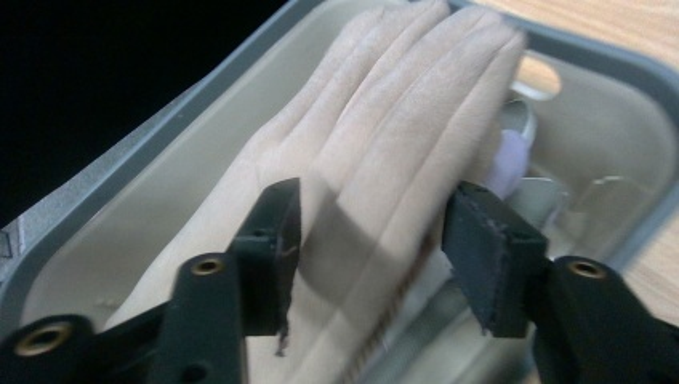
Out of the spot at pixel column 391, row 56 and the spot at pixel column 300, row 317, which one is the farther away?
The spot at pixel column 391, row 56.

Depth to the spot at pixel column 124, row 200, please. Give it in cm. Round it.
~19 cm.

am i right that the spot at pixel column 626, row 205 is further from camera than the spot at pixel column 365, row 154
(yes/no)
Yes.

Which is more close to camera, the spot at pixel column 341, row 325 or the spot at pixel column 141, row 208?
The spot at pixel column 341, row 325.

